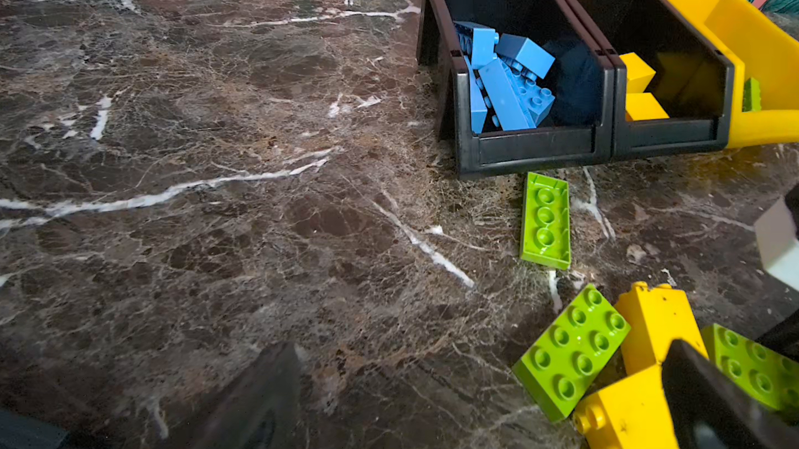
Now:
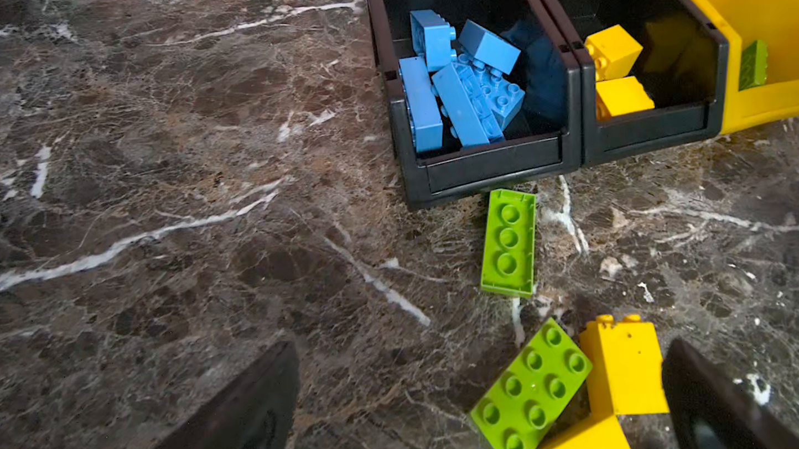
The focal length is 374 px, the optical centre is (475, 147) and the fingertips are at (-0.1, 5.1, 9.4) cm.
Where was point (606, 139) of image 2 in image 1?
[631, 137]
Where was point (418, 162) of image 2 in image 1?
[472, 133]
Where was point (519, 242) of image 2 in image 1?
[555, 220]
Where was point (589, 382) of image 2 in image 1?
[627, 344]
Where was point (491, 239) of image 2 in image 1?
[529, 216]
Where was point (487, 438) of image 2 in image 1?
[537, 384]
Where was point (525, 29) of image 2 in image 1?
[557, 44]
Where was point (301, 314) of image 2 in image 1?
[352, 266]
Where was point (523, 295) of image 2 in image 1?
[561, 265]
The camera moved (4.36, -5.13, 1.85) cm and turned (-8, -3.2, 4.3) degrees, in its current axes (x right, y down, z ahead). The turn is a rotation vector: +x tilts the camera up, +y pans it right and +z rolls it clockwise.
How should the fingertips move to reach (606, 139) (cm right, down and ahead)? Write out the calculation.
Same point in image 1: (631, 137)
Lens distortion: small
With the camera's turn undone = (631, 137) rotated by (8, 3.2, -4.3) degrees = (656, 70)
Disparity in y = 70 - 139 = -69 px
Pixels from centre = 70 - 147 = -77 px
Depth = (focal length * move down - pixels from centre * move ahead) / disparity = (374 * (-5.13) - (-77) * 1.85) / (-69) = (-1918.62 - (-142.45)) / (-69) = -1776.17 / (-69) = 25.7 cm
Right of the camera = (x - centre x) * depth / focal length = (606 - 475) * 25.7 / 374 = 9.0 cm
Down from the camera = (y - centre y) * depth / focal length = (139 - 147) * 25.7 / 374 = -0.5 cm
From the fingertips = (right, down, depth) - fingertips = (9.0, -0.5, 25.7) - (-0.1, 5.1, 9.4) = (9.1, -5.6, 16.3) cm
Between the fingers? no
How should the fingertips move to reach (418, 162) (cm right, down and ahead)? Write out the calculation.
Same point in image 1: (472, 133)
Lens distortion: small
With the camera's turn undone = (472, 133) rotated by (8, 3.2, -4.3) degrees = (490, 80)
Disparity in y = 80 - 162 = -82 px
Pixels from centre = 80 - 147 = -67 px
Depth = (focal length * move down - pixels from centre * move ahead) / disparity = (374 * (-5.13) - (-67) * 1.85) / (-82) = (-1918.62 - (-123.95)) / (-82) = -1794.67 / (-82) = 21.9 cm
Right of the camera = (x - centre x) * depth / focal length = (418 - 475) * 21.9 / 374 = -3.3 cm
Down from the camera = (y - centre y) * depth / focal length = (162 - 147) * 21.9 / 374 = 0.9 cm
From the fingertips = (right, down, depth) - fingertips = (-3.3, 0.9, 21.9) - (-0.1, 5.1, 9.4) = (-3.2, -4.2, 12.5) cm
Between the fingers? no
